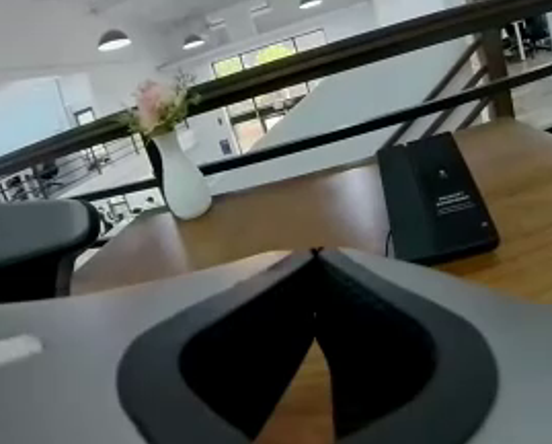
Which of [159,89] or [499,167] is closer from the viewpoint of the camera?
[499,167]

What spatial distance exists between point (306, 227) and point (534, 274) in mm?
395

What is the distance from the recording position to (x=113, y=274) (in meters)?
0.712

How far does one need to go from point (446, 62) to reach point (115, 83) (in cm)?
623.0

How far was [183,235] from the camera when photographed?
78.1 cm

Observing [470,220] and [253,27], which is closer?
[470,220]

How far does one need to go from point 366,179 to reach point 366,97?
177.1 centimetres

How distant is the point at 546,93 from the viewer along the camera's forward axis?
8.455 ft

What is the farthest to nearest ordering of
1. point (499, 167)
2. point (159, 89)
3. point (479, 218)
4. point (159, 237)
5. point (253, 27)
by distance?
1. point (253, 27)
2. point (159, 237)
3. point (159, 89)
4. point (499, 167)
5. point (479, 218)

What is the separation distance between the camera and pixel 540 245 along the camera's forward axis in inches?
12.96

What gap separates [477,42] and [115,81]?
647.1 cm

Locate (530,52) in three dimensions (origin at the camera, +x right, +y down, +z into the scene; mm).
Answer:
(4243, -2459, 3565)

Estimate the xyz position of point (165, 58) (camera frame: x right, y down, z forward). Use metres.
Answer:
(-2.600, -3.427, 6.150)

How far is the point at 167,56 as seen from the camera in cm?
613.2

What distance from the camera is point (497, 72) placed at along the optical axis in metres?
1.726

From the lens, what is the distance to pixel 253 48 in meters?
5.714

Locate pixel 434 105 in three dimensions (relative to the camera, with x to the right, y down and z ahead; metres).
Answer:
(0.442, -0.300, 0.753)

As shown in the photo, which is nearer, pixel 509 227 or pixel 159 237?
pixel 509 227

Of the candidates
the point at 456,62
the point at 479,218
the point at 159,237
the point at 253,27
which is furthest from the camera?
the point at 253,27

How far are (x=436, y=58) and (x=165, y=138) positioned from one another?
213.2cm

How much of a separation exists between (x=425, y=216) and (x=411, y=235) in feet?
0.111

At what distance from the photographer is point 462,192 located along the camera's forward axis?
40.2 cm

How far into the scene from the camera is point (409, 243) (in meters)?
0.403
